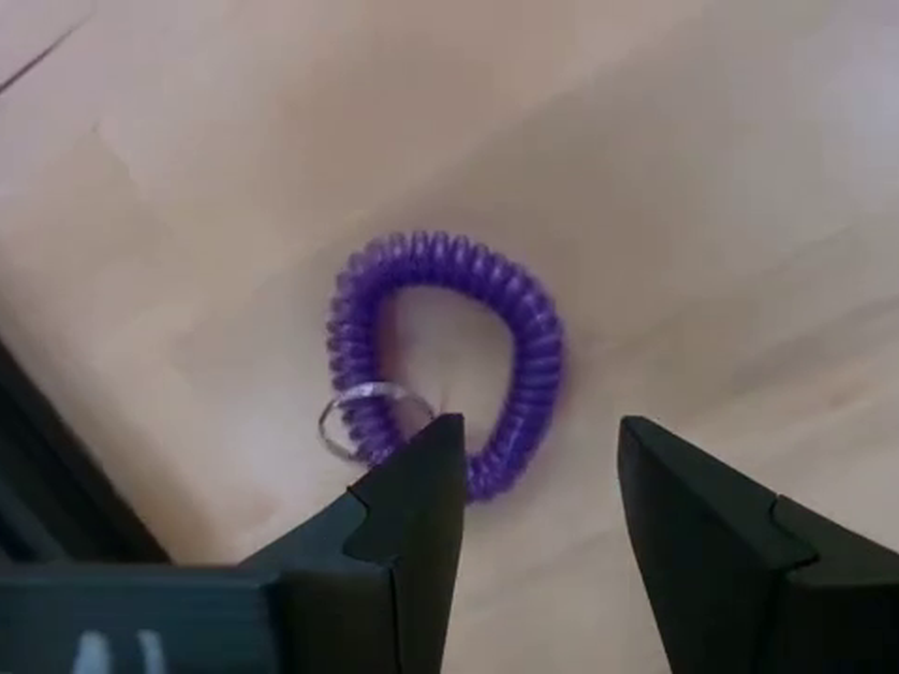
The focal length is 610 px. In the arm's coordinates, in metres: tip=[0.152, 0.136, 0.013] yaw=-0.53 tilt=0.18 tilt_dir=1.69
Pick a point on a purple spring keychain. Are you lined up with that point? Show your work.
Purple spring keychain: pixel (442, 356)
Where the gripper would land: (555, 419)
Error right in the picture ≈ -0.025 m
Error up in the picture ≈ 0.011 m
Picture right, in the arm's axes = (cos(yaw), sin(yaw)) = (cos(-0.53), sin(-0.53)) = (0.863, -0.506)
Picture up, in the arm's axes = (-sin(yaw), cos(yaw)) = (0.506, 0.863)
Move = error right × picture right + error up × picture up = -0.025 × (0.863, -0.506) + 0.011 × (0.506, 0.863) = (-0.016, 0.022) m
Target = tip + move = (0.152, 0.136) + (-0.016, 0.022) = (0.136, 0.158) m
Length of the move = √((-0.016)² + 0.022²) = 0.027 m
Lined up (within 0.02 m)? 0.027 ≥ 0.02, so no
